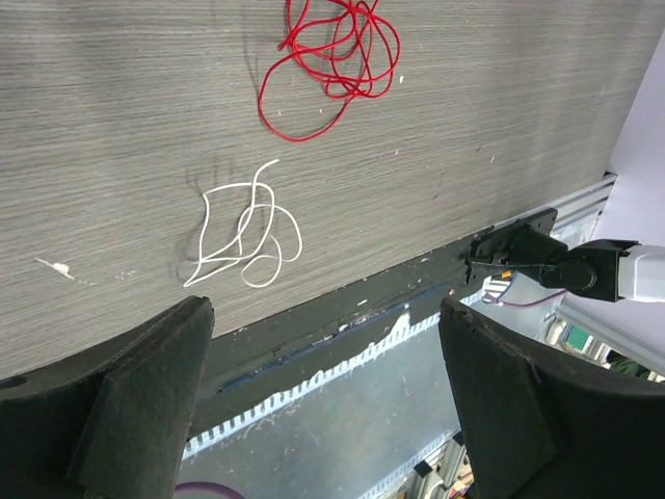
**Is the spot at <520, 375> nearer than 5 cm to the camera or not? Reply YES or NO.**
NO

**Compute the depth of the spot at <266, 367> in camera coordinates. (in cm)**
38.8 cm

**Work out how far the spot at <466, 233> is from the camera's viewpoint. (in cm)**
49.9 cm

**Which lies at the greater depth: the spot at <302, 430> or the spot at <266, 282>?**
the spot at <302, 430>

**which is deeper the spot at <270, 128> or the spot at <73, 429>**
the spot at <270, 128>

